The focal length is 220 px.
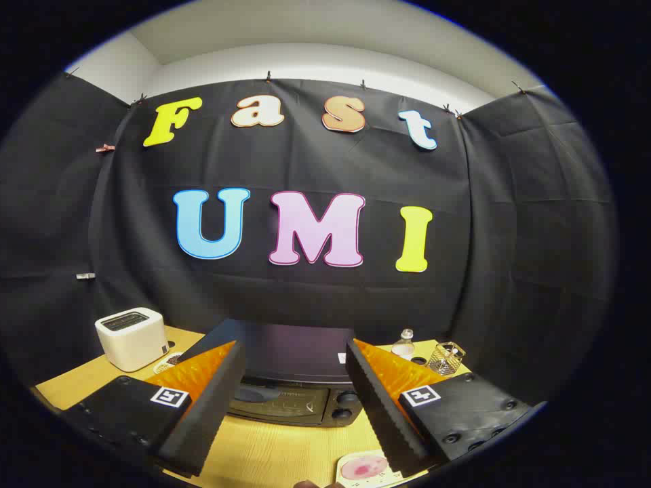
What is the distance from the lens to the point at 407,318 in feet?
2.912

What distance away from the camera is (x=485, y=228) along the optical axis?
911 millimetres

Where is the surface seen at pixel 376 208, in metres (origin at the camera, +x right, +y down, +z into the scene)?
(0.209, -0.166, 0.884)

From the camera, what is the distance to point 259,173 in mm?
819

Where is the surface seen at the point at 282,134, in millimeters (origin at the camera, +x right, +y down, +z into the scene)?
(-168, -546, 840)

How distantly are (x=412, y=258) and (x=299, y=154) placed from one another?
68.3 centimetres

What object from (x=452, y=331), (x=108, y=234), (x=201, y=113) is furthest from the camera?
(x=452, y=331)

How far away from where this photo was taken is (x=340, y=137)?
880mm

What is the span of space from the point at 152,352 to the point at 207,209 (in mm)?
633

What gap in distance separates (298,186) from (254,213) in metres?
0.208

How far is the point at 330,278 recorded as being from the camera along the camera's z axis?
841 millimetres

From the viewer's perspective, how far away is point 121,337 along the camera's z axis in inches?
12.17

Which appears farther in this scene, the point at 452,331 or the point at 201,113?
the point at 452,331

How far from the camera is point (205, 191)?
779 mm

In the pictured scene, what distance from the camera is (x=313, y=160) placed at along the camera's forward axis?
33.70 inches

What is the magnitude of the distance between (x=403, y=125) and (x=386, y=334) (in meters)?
1.148

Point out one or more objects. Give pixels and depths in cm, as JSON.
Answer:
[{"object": "black toaster oven", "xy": [289, 379], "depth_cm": 26.7}]

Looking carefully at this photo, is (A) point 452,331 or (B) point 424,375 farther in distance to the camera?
(A) point 452,331
